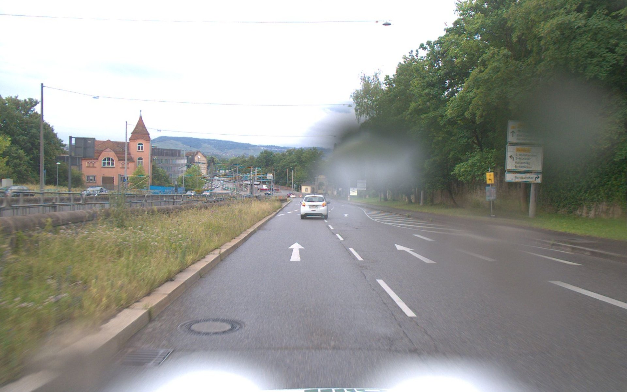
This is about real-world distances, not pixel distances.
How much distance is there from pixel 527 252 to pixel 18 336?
13167mm

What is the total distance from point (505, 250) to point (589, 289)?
20.9 ft

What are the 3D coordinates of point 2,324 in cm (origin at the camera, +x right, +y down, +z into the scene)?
(-250, 99, 417)

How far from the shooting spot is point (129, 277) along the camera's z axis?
6.95m

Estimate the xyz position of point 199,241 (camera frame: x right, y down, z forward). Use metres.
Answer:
(-2.49, 0.97, 10.97)

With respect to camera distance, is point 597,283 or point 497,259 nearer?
point 597,283

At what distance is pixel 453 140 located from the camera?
37.8 meters

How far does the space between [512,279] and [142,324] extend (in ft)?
22.5

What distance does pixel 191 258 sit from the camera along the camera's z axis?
9891mm

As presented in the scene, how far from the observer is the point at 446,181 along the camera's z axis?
47.8 meters

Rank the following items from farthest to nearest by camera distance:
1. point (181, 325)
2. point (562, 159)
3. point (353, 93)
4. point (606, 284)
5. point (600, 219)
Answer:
point (353, 93) → point (562, 159) → point (600, 219) → point (606, 284) → point (181, 325)

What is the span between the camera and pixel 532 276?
398 inches

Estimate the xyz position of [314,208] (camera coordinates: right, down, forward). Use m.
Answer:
(-0.24, 0.92, 31.94)

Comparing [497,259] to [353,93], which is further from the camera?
[353,93]

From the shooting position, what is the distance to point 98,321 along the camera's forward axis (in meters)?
5.15

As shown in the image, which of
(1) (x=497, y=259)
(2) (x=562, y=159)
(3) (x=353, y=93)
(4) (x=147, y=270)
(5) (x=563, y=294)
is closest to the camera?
(4) (x=147, y=270)

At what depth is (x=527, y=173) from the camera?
29851 millimetres

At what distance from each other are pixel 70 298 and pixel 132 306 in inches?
41.9

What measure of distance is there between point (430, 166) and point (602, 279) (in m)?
33.9

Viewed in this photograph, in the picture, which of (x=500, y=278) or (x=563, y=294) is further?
(x=500, y=278)

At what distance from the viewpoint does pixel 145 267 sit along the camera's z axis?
8.04 m

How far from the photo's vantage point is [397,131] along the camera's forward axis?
68.3 metres

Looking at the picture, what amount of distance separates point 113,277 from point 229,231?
9.90 metres
